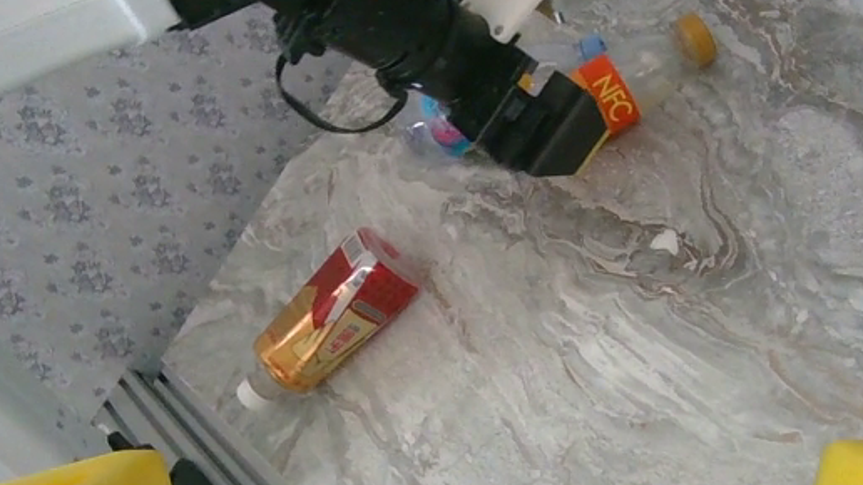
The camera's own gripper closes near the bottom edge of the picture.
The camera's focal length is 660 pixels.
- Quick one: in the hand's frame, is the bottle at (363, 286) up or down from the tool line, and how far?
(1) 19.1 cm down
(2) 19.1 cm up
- 1
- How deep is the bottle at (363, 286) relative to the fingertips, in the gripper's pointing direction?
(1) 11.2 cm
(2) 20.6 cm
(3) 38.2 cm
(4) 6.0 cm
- 3
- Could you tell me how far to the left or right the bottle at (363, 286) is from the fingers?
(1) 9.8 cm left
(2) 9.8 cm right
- 1
